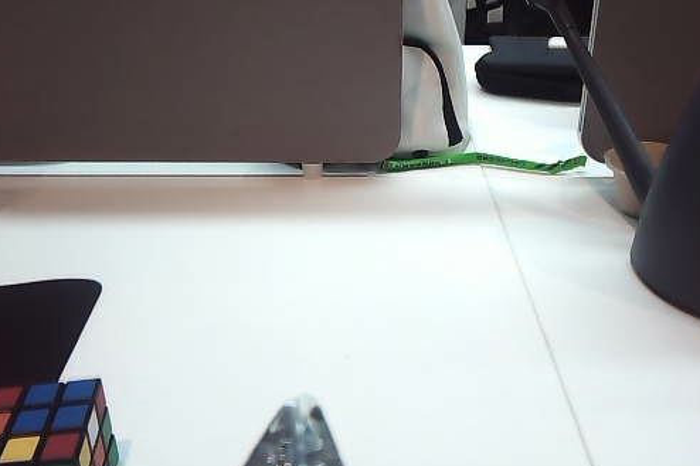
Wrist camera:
1. Measured only along the gripper's pointing direction, how far away from the fingertips is the cube at 43,442?
about 0.129 metres
2. If I want the jaws centered on the cube at 43,442 vertically in the wrist view, how far up or down do I go?
0.199 metres down
3. Tell me whether the cube at 43,442 is left or right of the end effector.
left
